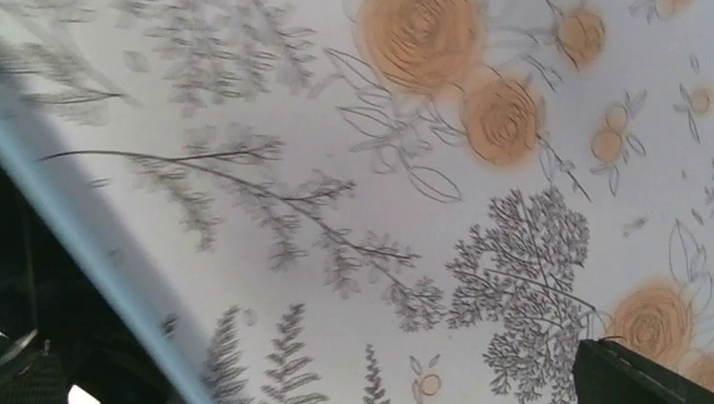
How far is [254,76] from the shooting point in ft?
0.49

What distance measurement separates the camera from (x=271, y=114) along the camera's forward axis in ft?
0.50

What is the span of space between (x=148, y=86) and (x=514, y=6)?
114 mm

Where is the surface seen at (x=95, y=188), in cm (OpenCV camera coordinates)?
(-7.0, -0.4, 13.9)

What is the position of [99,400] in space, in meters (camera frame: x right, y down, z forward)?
(-0.072, 0.055, 0.145)

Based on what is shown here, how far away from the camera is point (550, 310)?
196 millimetres

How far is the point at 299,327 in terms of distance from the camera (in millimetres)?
165

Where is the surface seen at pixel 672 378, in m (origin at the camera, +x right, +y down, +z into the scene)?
(0.044, 0.025, 0.079)

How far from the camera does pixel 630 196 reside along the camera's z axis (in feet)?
0.65

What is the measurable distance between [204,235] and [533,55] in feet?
0.39

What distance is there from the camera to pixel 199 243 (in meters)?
0.15

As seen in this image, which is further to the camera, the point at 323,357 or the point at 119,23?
the point at 323,357

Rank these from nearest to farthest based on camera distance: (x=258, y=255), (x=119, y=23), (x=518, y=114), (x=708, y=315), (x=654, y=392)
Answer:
(x=654, y=392)
(x=119, y=23)
(x=258, y=255)
(x=518, y=114)
(x=708, y=315)

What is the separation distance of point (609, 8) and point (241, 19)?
123mm

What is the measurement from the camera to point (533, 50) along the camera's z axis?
0.579 feet

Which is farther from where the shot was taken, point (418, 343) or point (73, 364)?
point (418, 343)

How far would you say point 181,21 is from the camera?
139 millimetres

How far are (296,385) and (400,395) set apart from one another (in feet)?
0.12

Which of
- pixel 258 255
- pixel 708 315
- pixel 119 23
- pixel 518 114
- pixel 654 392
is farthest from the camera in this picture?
pixel 708 315

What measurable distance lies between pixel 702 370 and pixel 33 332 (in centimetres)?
24.1

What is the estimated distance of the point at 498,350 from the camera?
7.54 inches

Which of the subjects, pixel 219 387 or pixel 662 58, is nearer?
pixel 219 387
